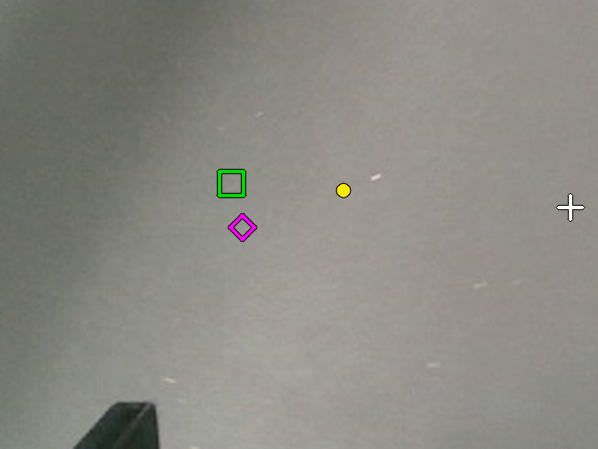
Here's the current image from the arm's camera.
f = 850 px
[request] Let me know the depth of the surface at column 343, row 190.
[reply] Roughly 16.1 in from the viewpoint.
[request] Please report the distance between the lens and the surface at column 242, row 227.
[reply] 16.8 in.
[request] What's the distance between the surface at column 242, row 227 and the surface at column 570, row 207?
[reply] Roughly 6.2 in.
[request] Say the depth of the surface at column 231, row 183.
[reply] The camera is 16.7 in from the surface at column 231, row 183.
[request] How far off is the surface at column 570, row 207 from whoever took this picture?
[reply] Estimated at 14.8 in.
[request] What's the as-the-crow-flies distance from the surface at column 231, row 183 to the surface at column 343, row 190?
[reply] Best guess: 2.2 in.
